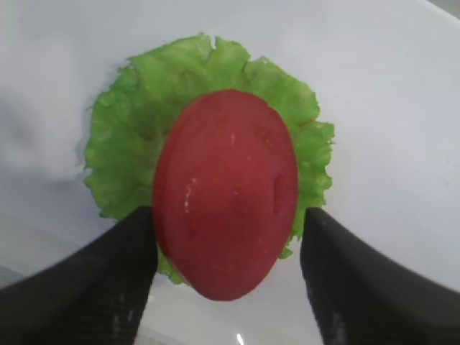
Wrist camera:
**Question:** What is the full left/right, up/down, forward/back move of the jaws toward the lettuce located at column 144, row 121? Measure in meters.
**Answer:** Left by 0.041 m, up by 0.025 m, forward by 0.056 m.

**Question:** the move, not forward, that aims the claw at the red tomato slice located at column 226, row 194? Measure in meters.
**Answer:** Left by 0.001 m, up by 0.014 m.

**Question:** If I'm looking through this camera, how far away is the red tomato slice located at column 226, row 194? Measure in meters.
**Answer:** About 0.120 m.

